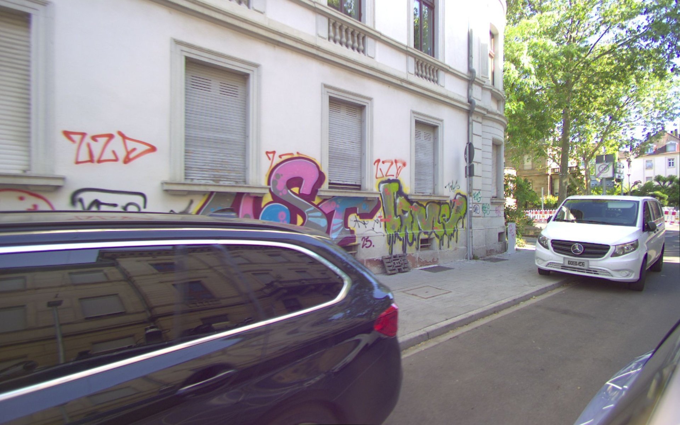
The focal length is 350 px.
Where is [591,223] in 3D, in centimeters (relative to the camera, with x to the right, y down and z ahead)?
(541, 31, 742)

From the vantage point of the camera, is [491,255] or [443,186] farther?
[491,255]

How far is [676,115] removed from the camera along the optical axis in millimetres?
34340

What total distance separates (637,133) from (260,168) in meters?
47.5

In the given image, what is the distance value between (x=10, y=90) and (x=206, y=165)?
238 centimetres

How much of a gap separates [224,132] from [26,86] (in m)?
2.44

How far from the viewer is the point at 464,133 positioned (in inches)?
404

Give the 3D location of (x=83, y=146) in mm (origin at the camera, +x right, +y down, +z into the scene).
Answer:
(-3190, -757, 4448)

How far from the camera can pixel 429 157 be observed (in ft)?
30.8

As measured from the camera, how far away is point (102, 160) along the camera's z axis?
4.58m

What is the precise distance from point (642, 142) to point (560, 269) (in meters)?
43.6

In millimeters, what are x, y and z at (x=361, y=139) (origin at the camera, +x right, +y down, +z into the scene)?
(578, -1468, 7750)

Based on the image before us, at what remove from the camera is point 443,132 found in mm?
9521

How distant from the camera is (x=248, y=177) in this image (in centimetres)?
594

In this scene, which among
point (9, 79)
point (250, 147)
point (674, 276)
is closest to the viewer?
point (9, 79)

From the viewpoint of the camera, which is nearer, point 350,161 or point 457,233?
point 350,161

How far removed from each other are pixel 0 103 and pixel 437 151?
8580mm

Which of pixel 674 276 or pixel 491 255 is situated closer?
pixel 674 276

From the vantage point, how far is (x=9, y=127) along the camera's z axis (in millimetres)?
4104

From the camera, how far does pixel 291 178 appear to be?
6.47m

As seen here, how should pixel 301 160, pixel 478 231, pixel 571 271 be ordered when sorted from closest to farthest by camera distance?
1. pixel 301 160
2. pixel 571 271
3. pixel 478 231

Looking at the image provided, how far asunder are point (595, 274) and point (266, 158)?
670 centimetres

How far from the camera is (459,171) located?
33.2 feet
